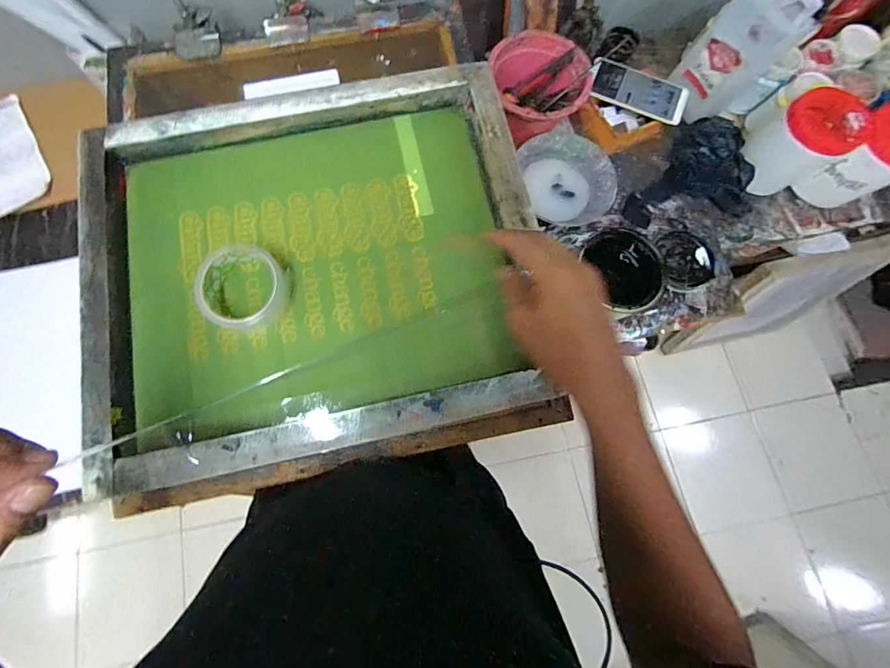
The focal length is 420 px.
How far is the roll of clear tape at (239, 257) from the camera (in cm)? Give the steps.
Edge pixels: (192, 288), (291, 288)
Actual size ≈ 11.2 cm
Size in pixels = 291 - 192 = 99 px
Distance = focal length × actual size / size in pixels = 420 × 11.2 / 99 = 47.5 cm
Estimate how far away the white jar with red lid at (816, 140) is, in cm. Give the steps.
Edge pixels: (747, 187), (872, 114)
Actual size ≈ 22.1 cm
Size in pixels = √((872 - 747)² + (187 - 114)²) = 145 px
Distance = focal length × actual size / size in pixels = 420 × 22.1 / 145 = 64.0 cm
